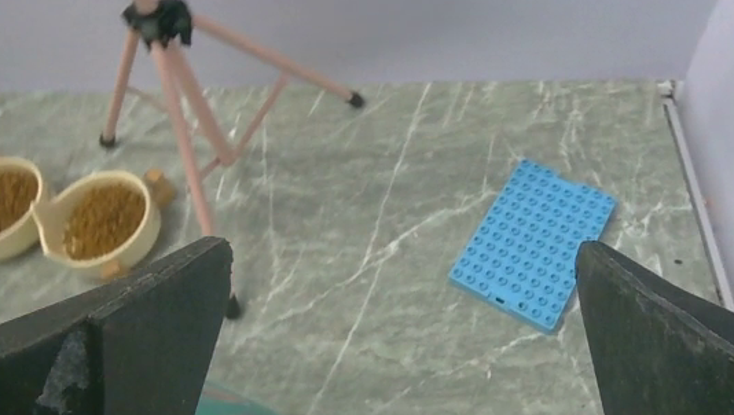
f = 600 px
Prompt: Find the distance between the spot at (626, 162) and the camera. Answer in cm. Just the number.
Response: 74

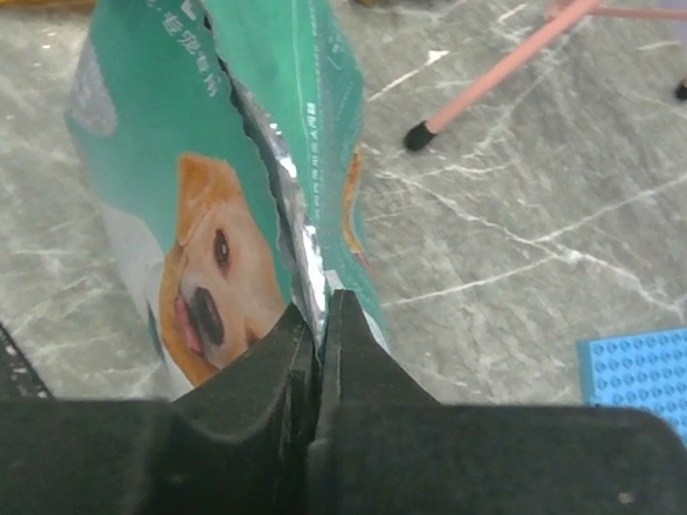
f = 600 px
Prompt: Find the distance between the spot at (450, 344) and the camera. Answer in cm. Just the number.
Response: 53

